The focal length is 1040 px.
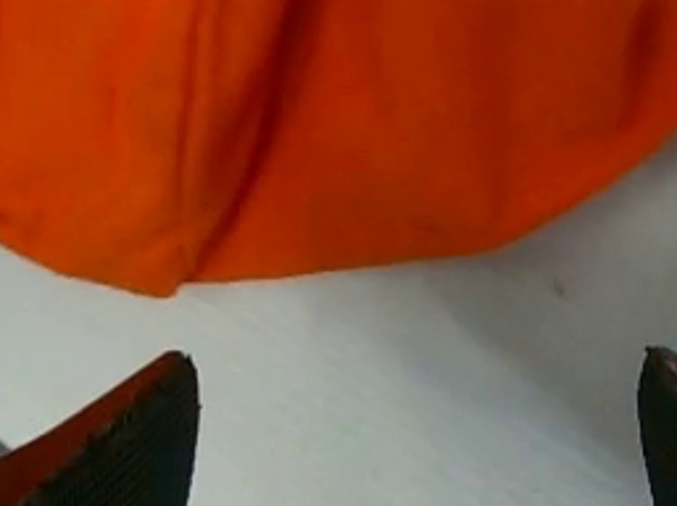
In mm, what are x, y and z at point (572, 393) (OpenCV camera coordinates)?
(41, 24, 177)

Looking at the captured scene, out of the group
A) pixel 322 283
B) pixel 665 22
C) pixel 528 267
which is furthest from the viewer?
pixel 322 283

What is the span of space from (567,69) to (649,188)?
0.080ft

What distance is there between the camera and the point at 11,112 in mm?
207

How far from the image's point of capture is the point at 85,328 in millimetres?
229

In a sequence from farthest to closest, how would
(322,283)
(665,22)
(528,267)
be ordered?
1. (322,283)
2. (528,267)
3. (665,22)

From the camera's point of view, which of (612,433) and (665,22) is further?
(612,433)

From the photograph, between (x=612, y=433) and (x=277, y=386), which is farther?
(x=277, y=386)

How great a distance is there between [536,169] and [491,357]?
1.60 inches

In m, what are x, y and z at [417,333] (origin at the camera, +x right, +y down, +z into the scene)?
(0.015, 0.015, 0.188)

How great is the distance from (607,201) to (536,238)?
0.047ft

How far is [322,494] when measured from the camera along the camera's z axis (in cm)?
21.1

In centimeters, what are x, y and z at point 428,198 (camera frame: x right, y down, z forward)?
(1.5, -0.9, 16.5)

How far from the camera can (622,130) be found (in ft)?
0.498

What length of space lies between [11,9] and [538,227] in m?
0.109

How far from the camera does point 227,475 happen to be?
222 mm

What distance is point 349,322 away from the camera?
0.639 ft

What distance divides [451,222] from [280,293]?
0.048 meters

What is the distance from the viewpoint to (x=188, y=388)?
14.3 cm

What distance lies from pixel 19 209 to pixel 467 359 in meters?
0.095

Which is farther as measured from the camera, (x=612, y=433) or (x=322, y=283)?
(x=322, y=283)

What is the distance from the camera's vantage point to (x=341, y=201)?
17.8cm

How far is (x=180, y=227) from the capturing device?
185mm
